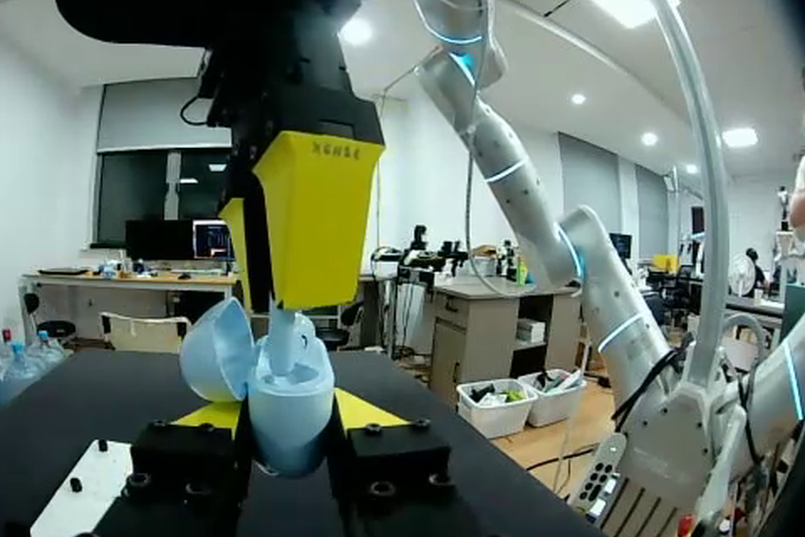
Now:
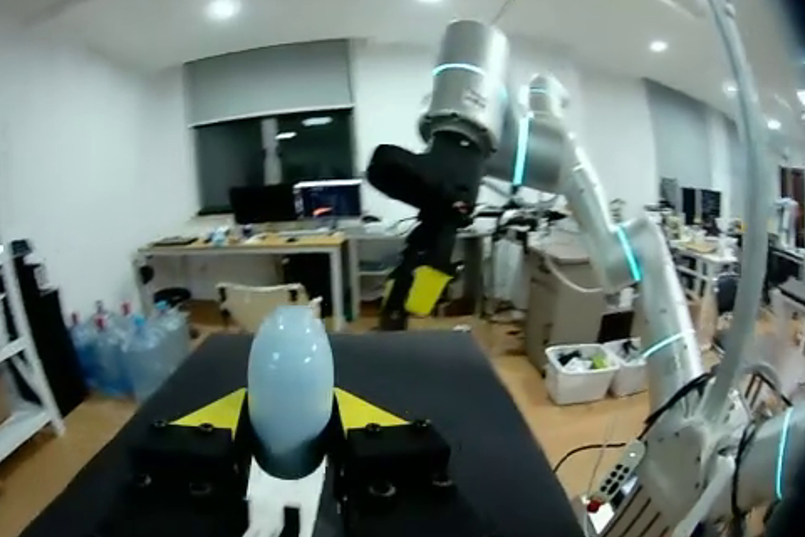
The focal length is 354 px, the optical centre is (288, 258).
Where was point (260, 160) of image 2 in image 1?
[161, 195]
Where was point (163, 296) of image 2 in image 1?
[47, 327]
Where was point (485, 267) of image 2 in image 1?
[384, 314]
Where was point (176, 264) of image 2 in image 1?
[64, 295]
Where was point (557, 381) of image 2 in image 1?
[472, 417]
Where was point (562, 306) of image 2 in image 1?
[471, 344]
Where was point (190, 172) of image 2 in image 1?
[88, 200]
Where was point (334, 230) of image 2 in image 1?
[228, 271]
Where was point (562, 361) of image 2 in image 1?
[475, 397]
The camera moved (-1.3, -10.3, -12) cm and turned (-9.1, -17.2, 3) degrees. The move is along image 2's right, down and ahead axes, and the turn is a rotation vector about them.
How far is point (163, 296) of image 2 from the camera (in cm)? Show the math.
Same point in image 1: (47, 327)
Lens distortion: too large to triangulate
Estimated depth ≈ 259.5 cm
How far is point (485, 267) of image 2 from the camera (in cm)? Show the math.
Same point in image 1: (384, 314)
Lens distortion: too large to triangulate
Estimated depth ≈ 246.8 cm
